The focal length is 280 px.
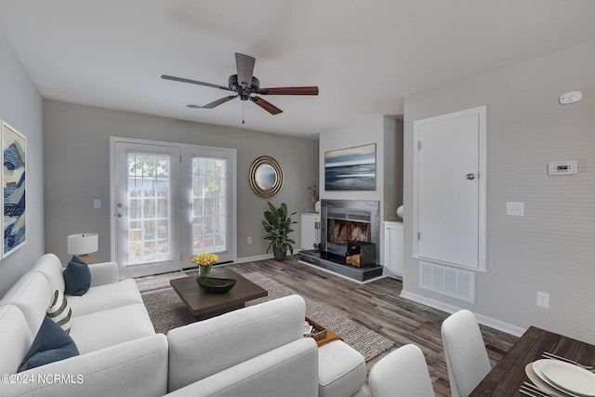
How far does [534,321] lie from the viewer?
2469mm

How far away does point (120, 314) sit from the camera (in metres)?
2.05

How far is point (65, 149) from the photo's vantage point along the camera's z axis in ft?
12.1

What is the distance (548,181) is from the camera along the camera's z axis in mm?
2391

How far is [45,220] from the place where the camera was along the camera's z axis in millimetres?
3568

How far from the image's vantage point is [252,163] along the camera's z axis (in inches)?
209

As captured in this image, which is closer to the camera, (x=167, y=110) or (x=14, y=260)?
(x=14, y=260)

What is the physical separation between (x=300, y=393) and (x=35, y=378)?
0.99 meters

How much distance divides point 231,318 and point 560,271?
109 inches

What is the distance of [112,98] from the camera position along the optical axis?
351 centimetres

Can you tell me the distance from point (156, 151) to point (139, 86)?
1352 millimetres

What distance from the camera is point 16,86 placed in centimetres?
236

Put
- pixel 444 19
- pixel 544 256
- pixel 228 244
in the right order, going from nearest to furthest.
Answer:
pixel 444 19
pixel 544 256
pixel 228 244

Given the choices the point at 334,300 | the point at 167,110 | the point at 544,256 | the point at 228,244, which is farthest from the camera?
the point at 228,244

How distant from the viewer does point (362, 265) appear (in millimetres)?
4246

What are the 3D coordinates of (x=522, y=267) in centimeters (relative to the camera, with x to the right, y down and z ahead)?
(208, 63, 254)

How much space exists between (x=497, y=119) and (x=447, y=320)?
238 cm

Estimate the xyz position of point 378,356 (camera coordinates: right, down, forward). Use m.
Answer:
(0.65, 1.26, 2.20)

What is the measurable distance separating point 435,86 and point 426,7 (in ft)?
4.86

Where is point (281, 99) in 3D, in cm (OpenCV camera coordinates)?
(-21, -127, 352)

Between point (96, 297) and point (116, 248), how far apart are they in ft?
6.43

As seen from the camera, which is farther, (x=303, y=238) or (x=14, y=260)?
(x=303, y=238)
